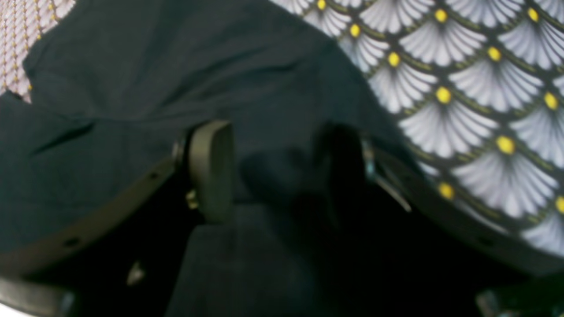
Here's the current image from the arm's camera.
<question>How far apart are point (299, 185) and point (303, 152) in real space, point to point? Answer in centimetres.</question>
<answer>I get 1.5 centimetres.</answer>
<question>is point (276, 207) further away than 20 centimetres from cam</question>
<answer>no</answer>
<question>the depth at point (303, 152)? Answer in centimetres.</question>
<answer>Depth: 10.9 centimetres.</answer>
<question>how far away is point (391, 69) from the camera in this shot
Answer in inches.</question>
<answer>It's roughly 4.7 inches from the lens.</answer>
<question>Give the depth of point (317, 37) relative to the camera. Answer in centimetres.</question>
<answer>It's 12.8 centimetres away.</answer>
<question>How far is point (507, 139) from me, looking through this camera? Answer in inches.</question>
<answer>3.9 inches or so.</answer>
